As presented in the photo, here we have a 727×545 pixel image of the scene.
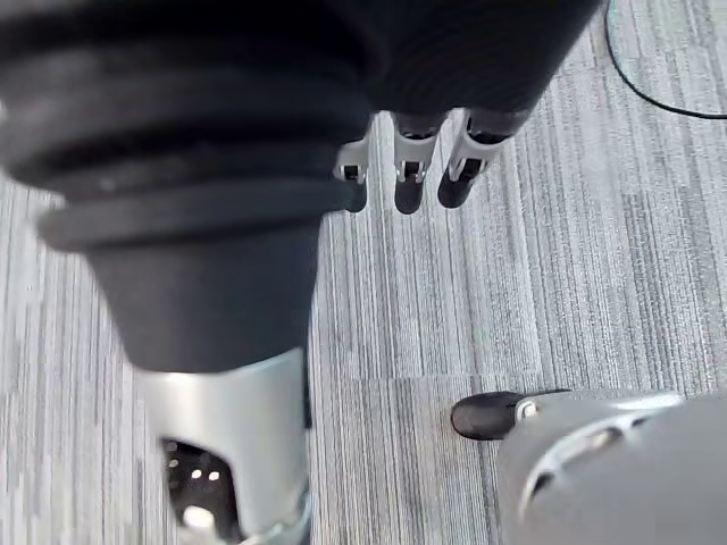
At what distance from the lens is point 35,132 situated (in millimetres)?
62

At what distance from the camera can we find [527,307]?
58.1cm

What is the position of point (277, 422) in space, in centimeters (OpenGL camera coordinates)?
(-2.2, -3.9, -9.7)

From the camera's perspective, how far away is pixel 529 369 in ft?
1.84

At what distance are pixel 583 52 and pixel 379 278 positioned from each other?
1.852ft

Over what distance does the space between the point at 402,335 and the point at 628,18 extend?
712 millimetres

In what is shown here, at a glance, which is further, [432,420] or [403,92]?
[432,420]

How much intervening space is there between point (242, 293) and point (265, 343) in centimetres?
1.4

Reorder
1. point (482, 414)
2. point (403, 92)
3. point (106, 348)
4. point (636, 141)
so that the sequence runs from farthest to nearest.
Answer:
point (106, 348)
point (636, 141)
point (482, 414)
point (403, 92)

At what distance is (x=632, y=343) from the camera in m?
0.52

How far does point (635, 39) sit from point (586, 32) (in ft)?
0.27

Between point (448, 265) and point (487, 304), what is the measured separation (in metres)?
0.10

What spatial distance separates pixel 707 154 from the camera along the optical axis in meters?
0.53

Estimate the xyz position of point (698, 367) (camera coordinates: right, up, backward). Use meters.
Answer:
(0.501, -0.120, -0.488)

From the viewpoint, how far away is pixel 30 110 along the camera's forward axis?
2.42 inches

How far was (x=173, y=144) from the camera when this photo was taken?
47 millimetres

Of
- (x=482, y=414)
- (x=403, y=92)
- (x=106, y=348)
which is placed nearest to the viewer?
(x=403, y=92)

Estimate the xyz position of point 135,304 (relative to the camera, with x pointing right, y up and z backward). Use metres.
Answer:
(-0.050, -0.005, -0.078)

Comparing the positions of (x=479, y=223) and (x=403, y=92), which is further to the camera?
(x=479, y=223)

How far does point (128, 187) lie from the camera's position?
51mm

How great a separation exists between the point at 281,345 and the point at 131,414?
94.6 centimetres

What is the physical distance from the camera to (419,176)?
0.568ft
